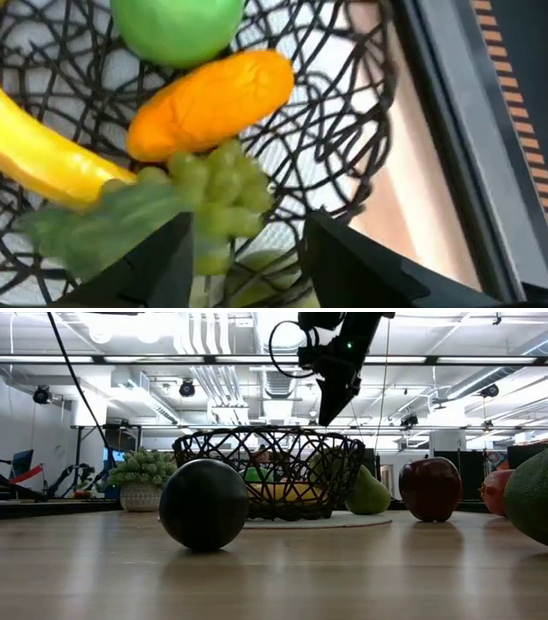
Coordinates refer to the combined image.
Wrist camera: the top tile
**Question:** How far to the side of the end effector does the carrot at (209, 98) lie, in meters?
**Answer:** 0.019 meters left

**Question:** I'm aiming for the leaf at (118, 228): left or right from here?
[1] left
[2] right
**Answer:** [1]

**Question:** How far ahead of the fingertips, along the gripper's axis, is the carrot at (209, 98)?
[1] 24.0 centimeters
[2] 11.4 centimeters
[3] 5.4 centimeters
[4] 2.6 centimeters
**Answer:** [2]

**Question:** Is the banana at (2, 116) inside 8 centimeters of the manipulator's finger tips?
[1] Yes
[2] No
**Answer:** [2]

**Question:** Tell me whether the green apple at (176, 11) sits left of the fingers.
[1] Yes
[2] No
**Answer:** [1]

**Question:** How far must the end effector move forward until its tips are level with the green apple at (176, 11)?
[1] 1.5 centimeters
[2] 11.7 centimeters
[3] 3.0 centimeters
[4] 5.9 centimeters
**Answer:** [2]

